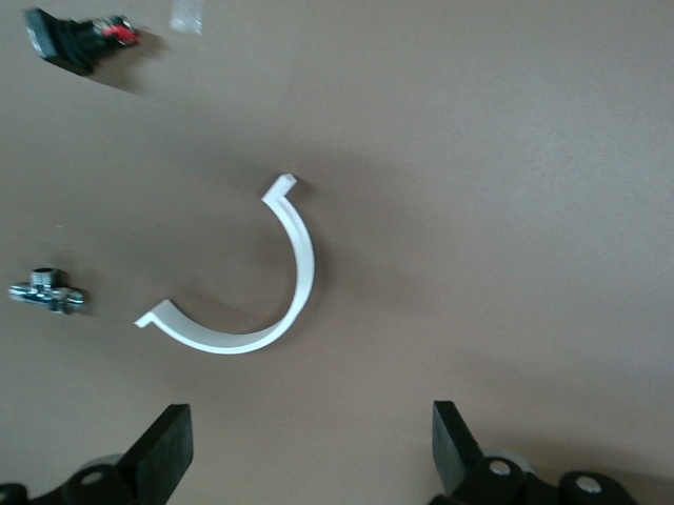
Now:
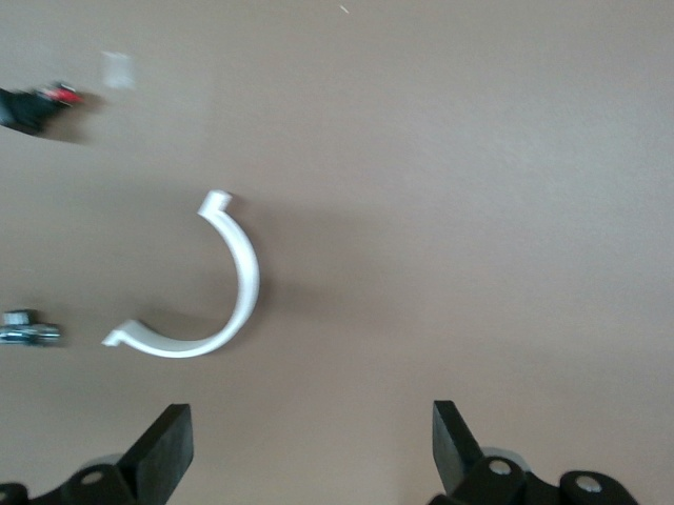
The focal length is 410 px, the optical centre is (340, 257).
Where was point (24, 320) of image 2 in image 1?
[49, 281]
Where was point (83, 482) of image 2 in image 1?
on the gripper
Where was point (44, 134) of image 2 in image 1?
[92, 75]
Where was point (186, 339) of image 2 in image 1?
[222, 331]
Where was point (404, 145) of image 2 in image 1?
[517, 152]
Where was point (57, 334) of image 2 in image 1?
[81, 300]
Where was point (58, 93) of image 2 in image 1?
[114, 29]
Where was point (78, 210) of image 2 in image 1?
[120, 169]
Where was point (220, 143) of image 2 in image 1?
[295, 116]
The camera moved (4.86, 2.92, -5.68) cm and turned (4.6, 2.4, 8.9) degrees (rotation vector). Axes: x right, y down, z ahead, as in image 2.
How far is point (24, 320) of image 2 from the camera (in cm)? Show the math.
In image 1: (49, 281)
Lens distortion: small
Without the rotation = (49, 281) rotated by (-4.6, -2.4, -8.9) degrees = (29, 364)
Disparity in y = 364 - 320 = 44 px
Pixels from centre = 364 - 257 = 107 px
Depth = (focal length * move down - pixels from centre * move ahead) / disparity = (410 * 2.92 - 107 * (-5.68)) / 44 = (1197.2 - (-607.76)) / 44 = 1804.96 / 44 = 41.0 cm
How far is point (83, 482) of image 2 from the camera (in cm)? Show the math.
In image 1: it moves with the camera, so can't triangulate
Depth: about 10.1 cm
